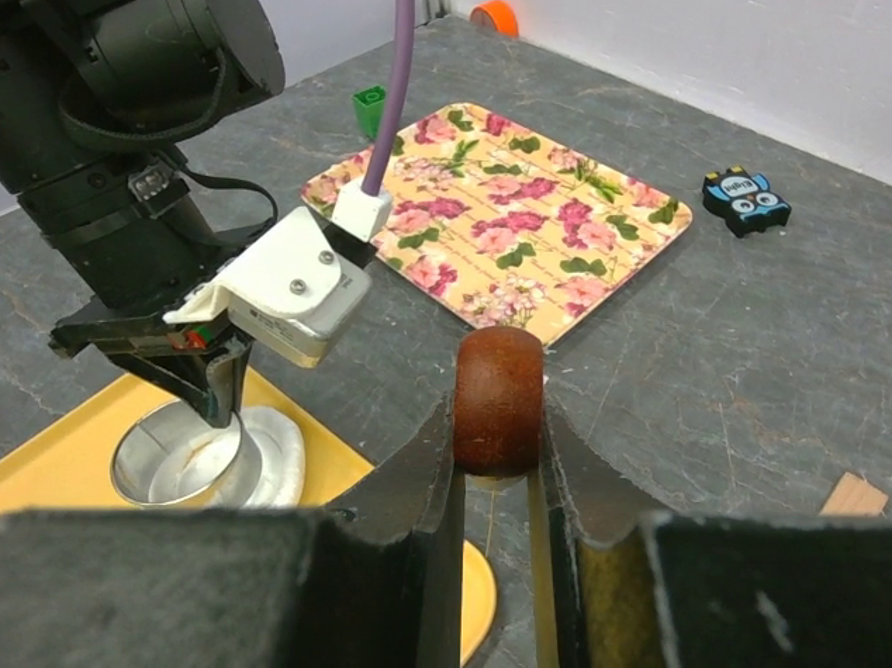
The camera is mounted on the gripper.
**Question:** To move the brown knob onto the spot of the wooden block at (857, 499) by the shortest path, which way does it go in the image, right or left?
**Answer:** Right.

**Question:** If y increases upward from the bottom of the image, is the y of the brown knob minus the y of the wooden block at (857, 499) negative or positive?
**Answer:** Positive.

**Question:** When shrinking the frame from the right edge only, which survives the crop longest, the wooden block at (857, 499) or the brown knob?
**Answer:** The brown knob.

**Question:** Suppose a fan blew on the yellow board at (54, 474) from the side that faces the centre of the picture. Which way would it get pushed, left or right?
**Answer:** Left.

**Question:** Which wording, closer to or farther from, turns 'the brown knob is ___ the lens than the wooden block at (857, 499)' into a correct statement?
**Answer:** Closer to.

